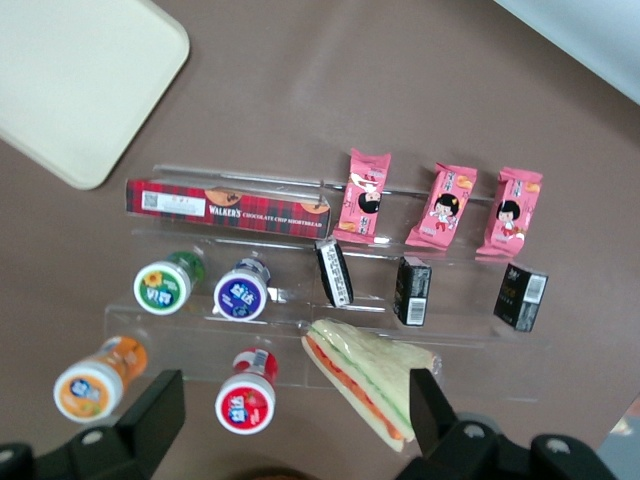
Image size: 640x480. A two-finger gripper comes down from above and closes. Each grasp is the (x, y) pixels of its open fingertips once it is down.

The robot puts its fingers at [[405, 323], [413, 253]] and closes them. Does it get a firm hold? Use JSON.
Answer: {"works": false, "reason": "blocked"}

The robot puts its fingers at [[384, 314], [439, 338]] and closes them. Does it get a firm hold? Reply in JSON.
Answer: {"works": false, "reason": "slips"}

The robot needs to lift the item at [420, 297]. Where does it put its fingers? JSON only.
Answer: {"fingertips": [[380, 277], [436, 303]]}

